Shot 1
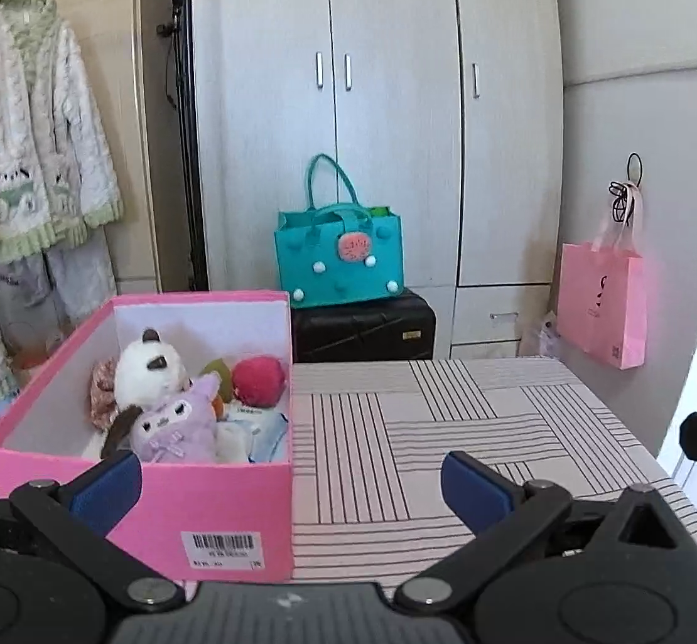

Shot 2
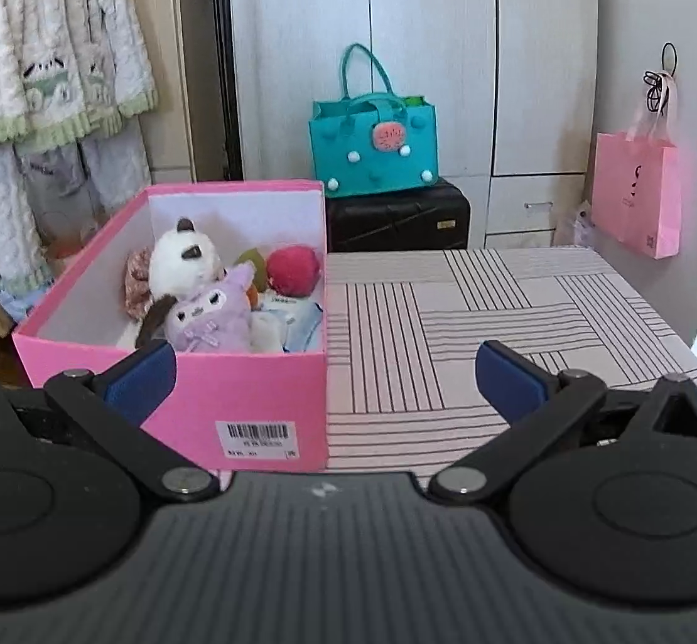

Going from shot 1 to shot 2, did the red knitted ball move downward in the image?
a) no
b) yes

a)

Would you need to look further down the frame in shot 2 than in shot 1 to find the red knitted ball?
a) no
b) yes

a)

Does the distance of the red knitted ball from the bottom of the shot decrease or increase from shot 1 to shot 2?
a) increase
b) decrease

a)

